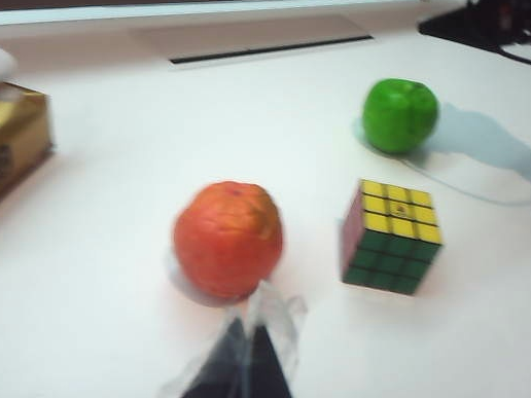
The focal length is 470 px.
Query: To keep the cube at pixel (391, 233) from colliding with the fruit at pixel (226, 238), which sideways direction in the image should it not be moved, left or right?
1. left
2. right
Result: 1. left
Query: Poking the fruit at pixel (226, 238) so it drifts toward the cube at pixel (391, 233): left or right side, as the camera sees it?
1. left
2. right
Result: 1. left
